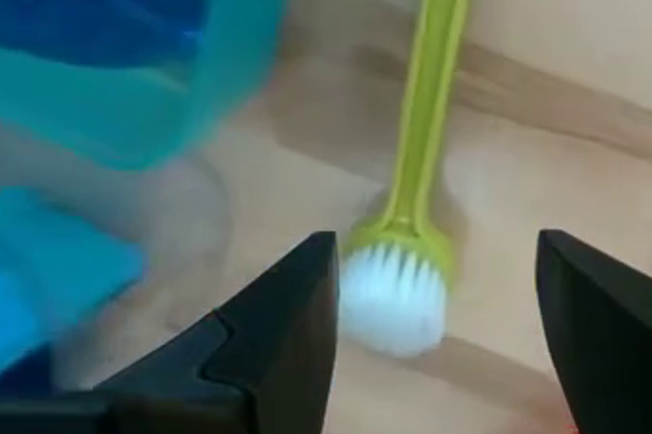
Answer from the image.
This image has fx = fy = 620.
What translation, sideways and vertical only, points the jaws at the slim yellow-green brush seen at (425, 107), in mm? 1 mm to the left / 3 mm up
